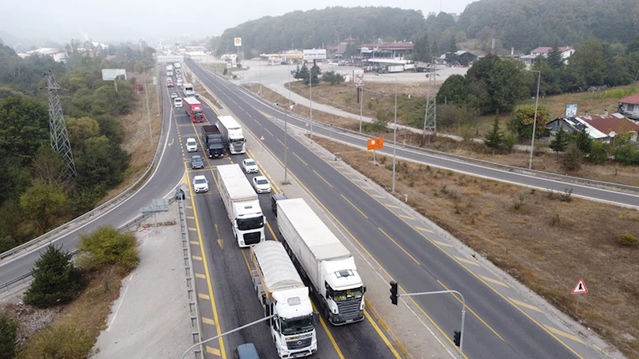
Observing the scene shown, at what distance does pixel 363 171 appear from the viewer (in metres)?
54.7

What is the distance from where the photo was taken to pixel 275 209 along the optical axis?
40.6 metres

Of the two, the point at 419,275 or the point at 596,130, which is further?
the point at 596,130

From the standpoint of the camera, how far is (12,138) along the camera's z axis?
2659 inches

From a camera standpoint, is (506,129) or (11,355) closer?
(11,355)

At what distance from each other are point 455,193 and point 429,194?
107 inches

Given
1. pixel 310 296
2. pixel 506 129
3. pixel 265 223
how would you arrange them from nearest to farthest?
1. pixel 310 296
2. pixel 265 223
3. pixel 506 129

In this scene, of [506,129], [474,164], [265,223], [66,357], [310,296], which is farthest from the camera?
[506,129]

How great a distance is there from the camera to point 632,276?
3033 cm

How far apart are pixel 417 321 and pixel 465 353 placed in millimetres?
3382

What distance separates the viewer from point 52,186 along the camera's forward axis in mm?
51500

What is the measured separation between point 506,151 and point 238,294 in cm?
4911

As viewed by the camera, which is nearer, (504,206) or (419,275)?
(419,275)

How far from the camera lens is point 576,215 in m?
40.4

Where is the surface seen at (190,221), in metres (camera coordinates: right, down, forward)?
(-11.82, 3.83, 40.12)

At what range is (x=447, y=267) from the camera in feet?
104

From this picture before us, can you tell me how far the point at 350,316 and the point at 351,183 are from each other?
27640 millimetres

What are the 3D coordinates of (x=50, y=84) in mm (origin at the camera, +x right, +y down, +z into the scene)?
(-36184, -12784, 58843)

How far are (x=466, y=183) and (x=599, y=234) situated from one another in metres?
15.8

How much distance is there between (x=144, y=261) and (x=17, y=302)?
27.5 feet

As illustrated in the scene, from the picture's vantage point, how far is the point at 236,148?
200 feet

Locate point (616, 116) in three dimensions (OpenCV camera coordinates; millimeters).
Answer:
(47754, -10204, 70899)

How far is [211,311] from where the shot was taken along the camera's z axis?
26718 millimetres
